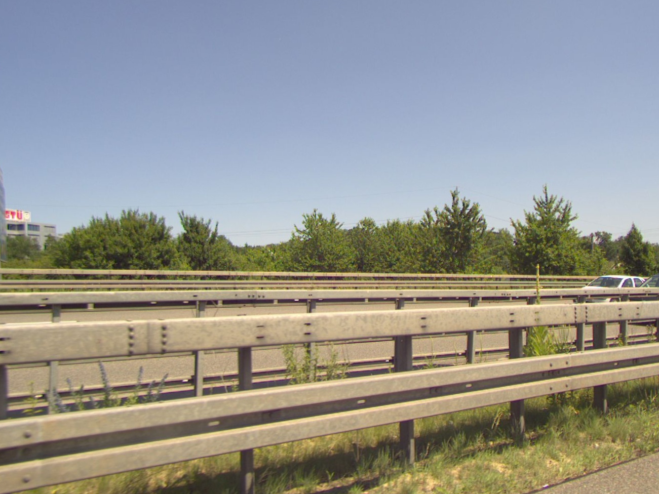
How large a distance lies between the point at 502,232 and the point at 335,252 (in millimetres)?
15312

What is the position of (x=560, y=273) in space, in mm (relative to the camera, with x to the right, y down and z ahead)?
(16406, 1816, 34878)

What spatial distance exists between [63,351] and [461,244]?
32669 millimetres

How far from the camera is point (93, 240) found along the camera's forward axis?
3885 cm

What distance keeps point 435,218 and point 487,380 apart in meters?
30.4

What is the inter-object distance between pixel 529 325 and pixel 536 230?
35.9 m

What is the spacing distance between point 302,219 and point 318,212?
1695 mm

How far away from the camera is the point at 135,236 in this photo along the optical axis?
41.0m

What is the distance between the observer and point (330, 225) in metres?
48.8

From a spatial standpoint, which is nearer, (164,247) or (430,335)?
(430,335)

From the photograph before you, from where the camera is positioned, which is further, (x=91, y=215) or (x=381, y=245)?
(x=381, y=245)

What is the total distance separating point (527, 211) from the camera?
127 ft

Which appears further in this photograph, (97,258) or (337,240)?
(337,240)

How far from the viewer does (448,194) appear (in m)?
33.1

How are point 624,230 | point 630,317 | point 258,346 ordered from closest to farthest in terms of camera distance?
point 258,346
point 630,317
point 624,230

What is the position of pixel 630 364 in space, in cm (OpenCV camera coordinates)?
(305, 114, 495)

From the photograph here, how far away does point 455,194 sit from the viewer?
33.0 meters

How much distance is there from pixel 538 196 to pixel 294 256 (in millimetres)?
22293

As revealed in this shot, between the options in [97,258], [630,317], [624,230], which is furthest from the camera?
[624,230]

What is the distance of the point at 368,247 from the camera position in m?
51.2

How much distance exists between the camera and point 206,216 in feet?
143

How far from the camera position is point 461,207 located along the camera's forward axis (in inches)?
1313

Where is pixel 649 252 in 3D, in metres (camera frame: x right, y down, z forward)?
(29.85, 0.55, 45.87)
